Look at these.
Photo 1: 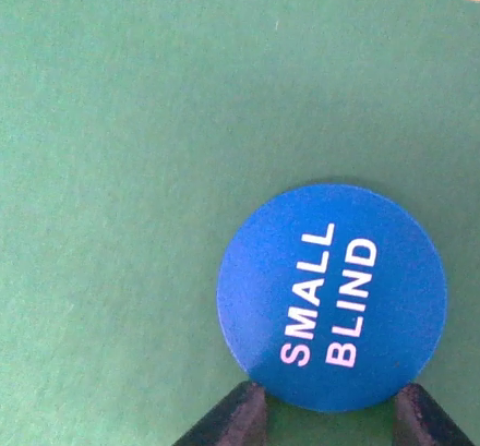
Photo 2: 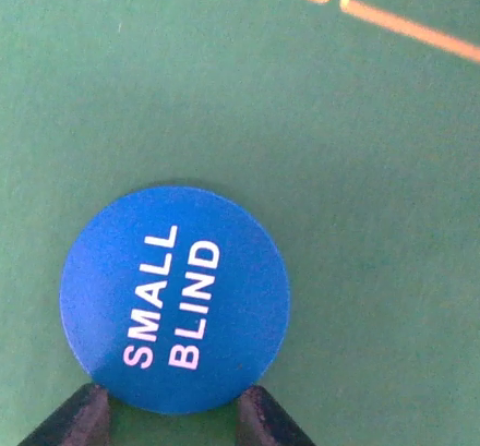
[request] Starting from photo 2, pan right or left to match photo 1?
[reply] left
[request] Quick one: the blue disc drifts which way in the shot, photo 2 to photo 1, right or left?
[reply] right
